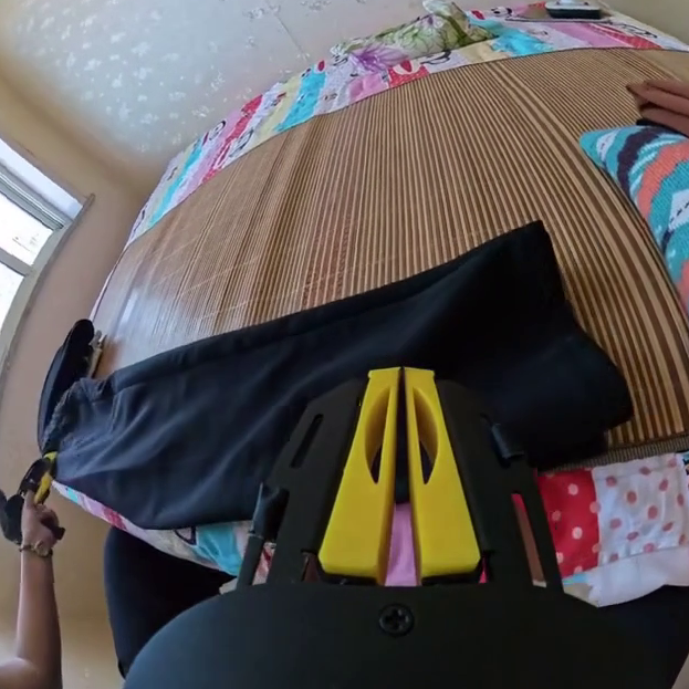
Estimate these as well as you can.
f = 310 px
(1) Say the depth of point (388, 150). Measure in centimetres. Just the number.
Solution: 54.5
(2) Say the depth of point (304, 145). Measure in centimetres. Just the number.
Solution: 74.6
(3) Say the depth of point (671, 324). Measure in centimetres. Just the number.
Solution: 18.8
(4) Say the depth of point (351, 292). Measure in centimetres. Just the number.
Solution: 41.6
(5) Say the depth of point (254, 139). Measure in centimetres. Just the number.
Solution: 102.1
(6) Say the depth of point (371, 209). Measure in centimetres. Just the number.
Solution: 48.0
